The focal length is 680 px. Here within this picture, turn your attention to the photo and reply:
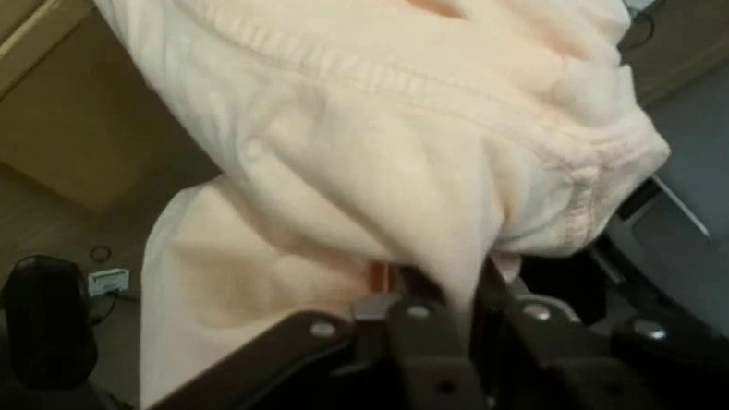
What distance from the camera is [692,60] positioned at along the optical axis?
4.448ft

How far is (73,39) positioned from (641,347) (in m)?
0.492

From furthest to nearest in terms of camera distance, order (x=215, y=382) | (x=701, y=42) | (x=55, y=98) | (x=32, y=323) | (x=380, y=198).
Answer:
1. (x=701, y=42)
2. (x=32, y=323)
3. (x=55, y=98)
4. (x=380, y=198)
5. (x=215, y=382)

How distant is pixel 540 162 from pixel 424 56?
0.033 m

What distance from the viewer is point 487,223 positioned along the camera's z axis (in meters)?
0.142

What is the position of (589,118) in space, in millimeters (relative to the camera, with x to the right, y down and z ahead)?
(49, -19, 151)

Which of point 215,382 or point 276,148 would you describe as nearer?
point 215,382

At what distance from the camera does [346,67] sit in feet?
0.479

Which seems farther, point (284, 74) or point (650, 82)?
point (650, 82)

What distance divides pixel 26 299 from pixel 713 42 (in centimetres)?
129.8

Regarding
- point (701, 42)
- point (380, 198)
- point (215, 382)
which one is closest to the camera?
point (215, 382)

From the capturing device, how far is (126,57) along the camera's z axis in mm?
533

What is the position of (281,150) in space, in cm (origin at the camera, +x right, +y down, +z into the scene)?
(-1.9, -1.2, 15.0)

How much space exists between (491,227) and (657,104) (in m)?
1.595

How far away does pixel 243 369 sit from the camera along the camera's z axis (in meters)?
0.108

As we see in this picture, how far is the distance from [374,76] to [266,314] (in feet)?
0.201

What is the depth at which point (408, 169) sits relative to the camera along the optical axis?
0.461 feet

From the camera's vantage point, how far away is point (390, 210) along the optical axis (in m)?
0.140

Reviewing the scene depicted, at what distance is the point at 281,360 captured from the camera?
0.110m

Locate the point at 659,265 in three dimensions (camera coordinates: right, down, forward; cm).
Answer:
(80.2, 16.5, 192.1)

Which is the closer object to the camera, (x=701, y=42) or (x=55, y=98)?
(x=55, y=98)

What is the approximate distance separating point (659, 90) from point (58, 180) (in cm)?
117.8

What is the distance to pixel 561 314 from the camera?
5.19 inches
